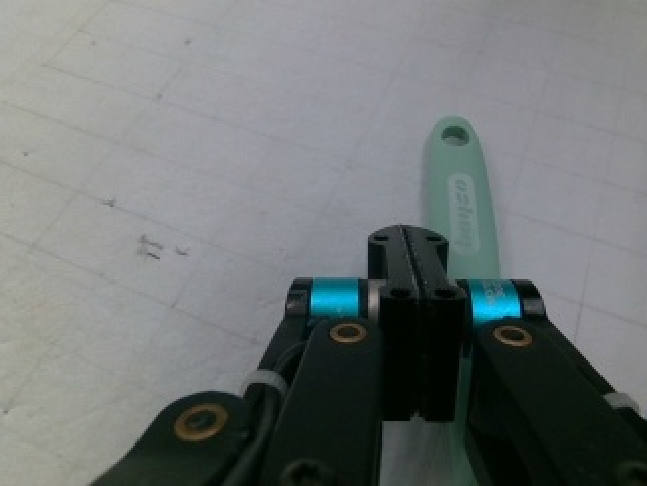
Give me the direct distance from the spot at pixel (85,264) to the spot at pixel (466,290). Report lengths in inches. Digits only.
=> 4
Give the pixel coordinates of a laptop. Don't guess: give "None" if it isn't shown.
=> None
Does the photo show a mint green handle?
=> Yes
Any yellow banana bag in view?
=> No
